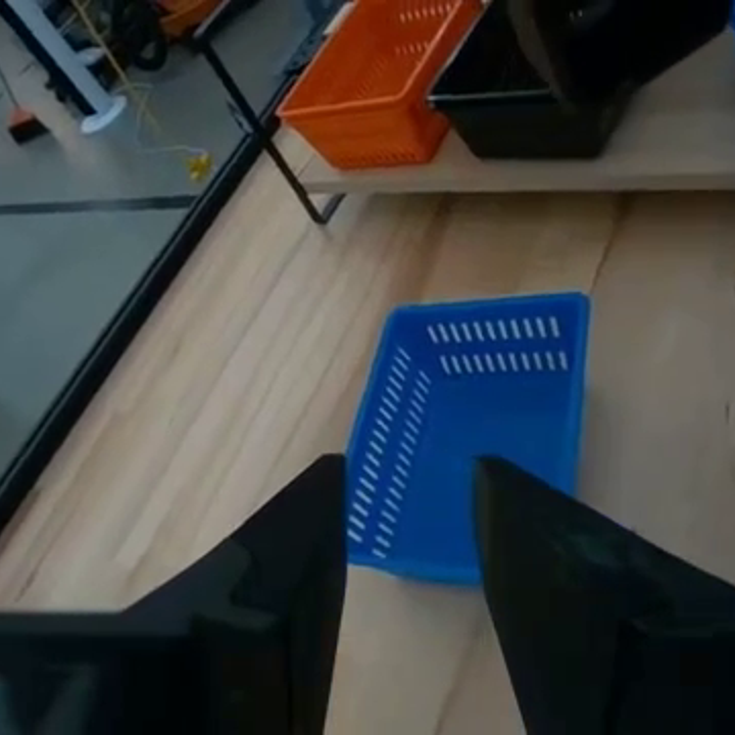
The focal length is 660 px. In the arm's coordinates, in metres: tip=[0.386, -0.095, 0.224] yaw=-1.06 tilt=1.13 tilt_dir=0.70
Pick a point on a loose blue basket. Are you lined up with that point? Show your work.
Loose blue basket: pixel (472, 433)
Where the gripper would land if it went straight down: below the image
Offset right in the image ≈ -0.028 m
Offset up in the image ≈ 0.174 m
Image right, in the arm's axes = (cos(yaw), sin(yaw)) = (cos(-1.06), sin(-1.06)) = (0.489, -0.872)
Image up, in the arm's axes = (-sin(yaw), cos(yaw)) = (0.872, 0.489)
Move = offset right · image right + offset up · image up = -0.028 · (0.489, -0.872) + 0.174 · (0.872, 0.489) = (0.138, 0.110) m
Goal = tip + move = (0.386, -0.095) + (0.138, 0.110) = (0.524, 0.015) m
Length of the move = √(0.138² + 0.110²) = 0.176 m
Lined up (within 0.02 m)? 0.176 ≥ 0.02, so no
